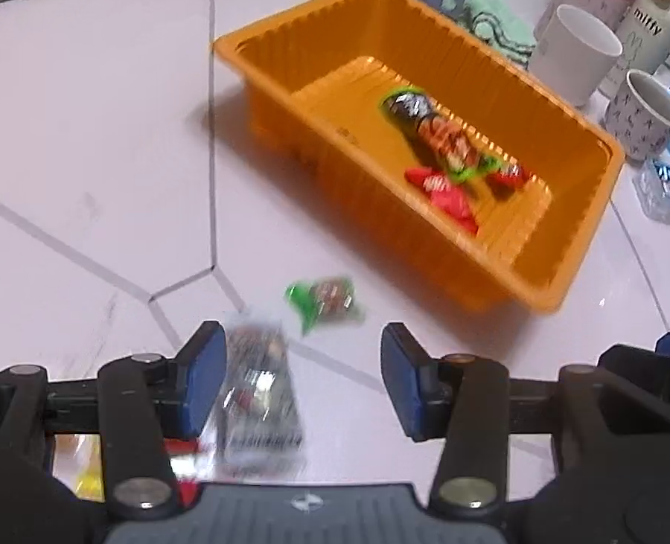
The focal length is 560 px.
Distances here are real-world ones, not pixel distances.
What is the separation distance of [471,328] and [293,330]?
0.394ft

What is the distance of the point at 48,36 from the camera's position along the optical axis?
394mm

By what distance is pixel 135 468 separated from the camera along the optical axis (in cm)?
6.8

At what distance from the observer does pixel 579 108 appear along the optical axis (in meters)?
0.56

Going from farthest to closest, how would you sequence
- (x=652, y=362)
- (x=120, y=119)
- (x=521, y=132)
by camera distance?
(x=521, y=132)
(x=120, y=119)
(x=652, y=362)

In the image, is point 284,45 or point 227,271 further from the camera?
point 284,45

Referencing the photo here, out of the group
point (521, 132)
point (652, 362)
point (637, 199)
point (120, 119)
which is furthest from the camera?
point (637, 199)

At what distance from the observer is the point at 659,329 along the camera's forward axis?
412mm

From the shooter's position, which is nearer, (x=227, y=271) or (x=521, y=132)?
(x=227, y=271)

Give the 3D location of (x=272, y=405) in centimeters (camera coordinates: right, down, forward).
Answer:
(-3.1, 6.7, 27.4)

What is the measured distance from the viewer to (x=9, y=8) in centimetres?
39.9

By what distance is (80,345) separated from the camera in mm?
281

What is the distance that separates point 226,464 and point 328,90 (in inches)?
12.16

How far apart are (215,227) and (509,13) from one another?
467 millimetres

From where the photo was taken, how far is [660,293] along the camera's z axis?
0.44 m

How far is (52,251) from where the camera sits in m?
0.30

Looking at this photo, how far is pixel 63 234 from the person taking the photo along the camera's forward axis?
0.31m

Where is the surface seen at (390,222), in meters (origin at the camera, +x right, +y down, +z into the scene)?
(0.036, -0.031, 0.356)

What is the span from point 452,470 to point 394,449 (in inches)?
9.69

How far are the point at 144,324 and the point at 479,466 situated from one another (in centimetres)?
26.1

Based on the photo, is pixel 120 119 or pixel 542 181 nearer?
pixel 120 119

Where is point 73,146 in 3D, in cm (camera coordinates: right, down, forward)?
(-18.0, -8.3, 34.6)

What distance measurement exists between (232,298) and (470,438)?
0.853ft
